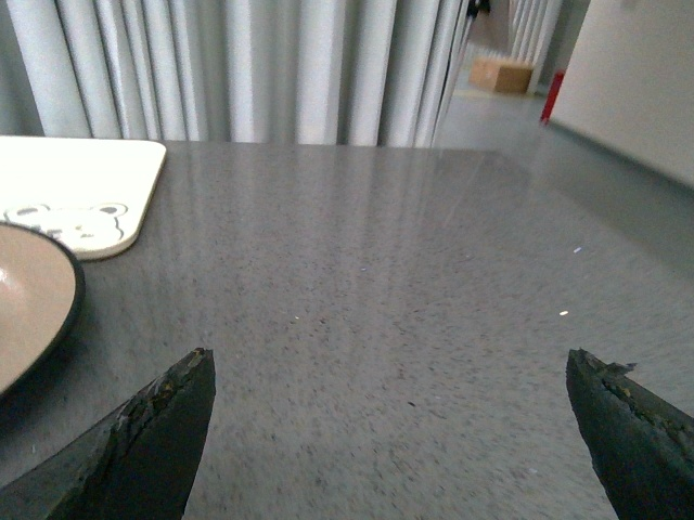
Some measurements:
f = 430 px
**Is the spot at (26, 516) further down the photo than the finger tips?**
yes

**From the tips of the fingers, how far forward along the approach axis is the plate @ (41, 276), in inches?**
5.5

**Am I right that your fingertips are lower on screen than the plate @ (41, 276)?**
yes

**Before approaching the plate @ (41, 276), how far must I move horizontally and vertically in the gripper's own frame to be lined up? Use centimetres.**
left: 19.0 and down: 6.3

